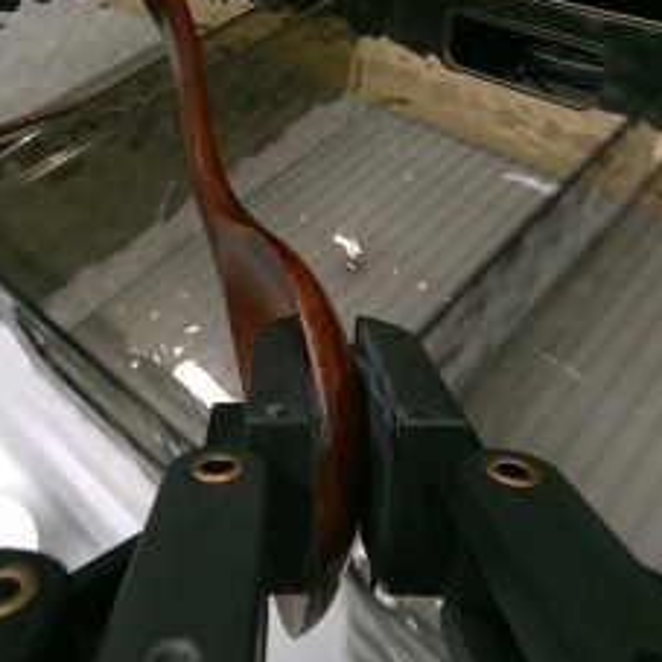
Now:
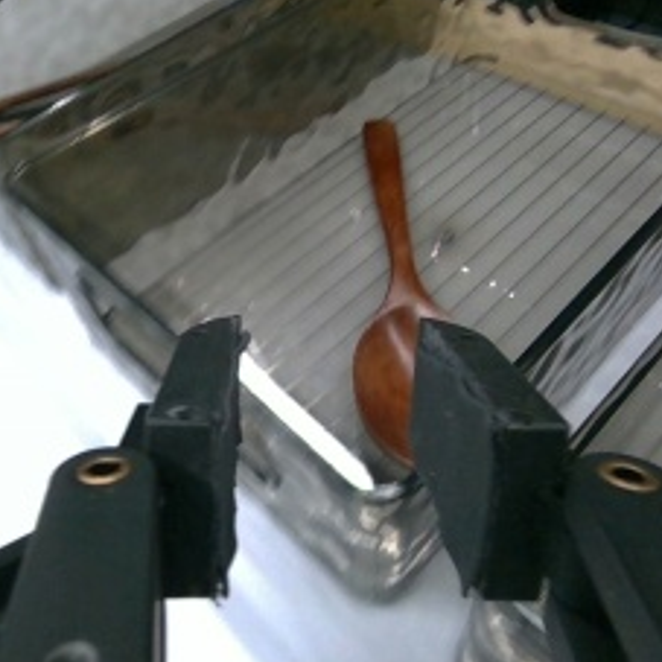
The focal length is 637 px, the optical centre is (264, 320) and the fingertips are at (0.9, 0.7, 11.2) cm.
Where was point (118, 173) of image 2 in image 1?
[54, 214]
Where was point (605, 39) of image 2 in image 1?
[497, 85]
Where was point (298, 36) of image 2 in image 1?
[220, 87]
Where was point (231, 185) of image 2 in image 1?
[162, 222]
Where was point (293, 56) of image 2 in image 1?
[216, 105]
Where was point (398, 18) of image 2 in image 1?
[315, 66]
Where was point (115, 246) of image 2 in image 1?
[52, 281]
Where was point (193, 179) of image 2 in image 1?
[125, 217]
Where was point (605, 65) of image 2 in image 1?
[499, 108]
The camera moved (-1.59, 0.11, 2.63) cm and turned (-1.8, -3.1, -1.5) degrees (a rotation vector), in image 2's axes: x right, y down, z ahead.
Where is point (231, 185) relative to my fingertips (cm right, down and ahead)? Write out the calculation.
Match in image 1: (162, 222)
Lens distortion: small
With the camera's turn undone = (162, 222) rotated by (1.8, 3.1, 1.5) degrees = (199, 200)
Parallax in x = 199 − 231 = -32 px
Pixels from centre = 199 − 264 = -65 px
Depth = (focal length × move right − pixels from centre × move ahead) / parallax = (637 × (-1.59) − (-65) × 2.63) / (-32) = (-1012.83 − (-170.95)) / (-32) = -841.88 / (-32) = 26.3 cm
Right of the camera = (x − centre x) × depth / focal length = (231 − 264) × 26.3 / 637 = -1.4 cm
Down from the camera = (y − centre y) × depth / focal length = (185 − 320) × 26.3 / 637 = -5.6 cm
From the fingertips = (right, down, depth) − fingertips = (-1.4, -5.6, 26.3) − (0.9, 0.7, 11.2) = (-2.3, -6.3, 15.1) cm
Between the fingers? no
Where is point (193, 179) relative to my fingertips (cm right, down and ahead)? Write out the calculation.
Match in image 1: (125, 217)
Lens distortion: small
With the camera's turn undone = (125, 217) rotated by (1.8, 3.1, 1.5) degrees = (163, 194)
Parallax in x = 163 − 193 = -30 px
Pixels from centre = 163 − 264 = -101 px
Depth = (focal length × move right − pixels from centre × move ahead) / parallax = (637 × (-1.59) − (-101) × 2.63) / (-30) = (-1012.83 − (-265.63)) / (-30) = -747.2 / (-30) = 24.9 cm
Right of the camera = (x − centre x) × depth / focal length = (193 − 264) × 24.9 / 637 = -2.8 cm
Down from the camera = (y − centre y) × depth / focal length = (179 − 320) × 24.9 / 637 = -5.5 cm
From the fingertips = (right, down, depth) − fingertips = (-2.8, -5.5, 24.9) − (0.9, 0.7, 11.2) = (-3.7, -6.2, 13.7) cm
Between the fingers? no
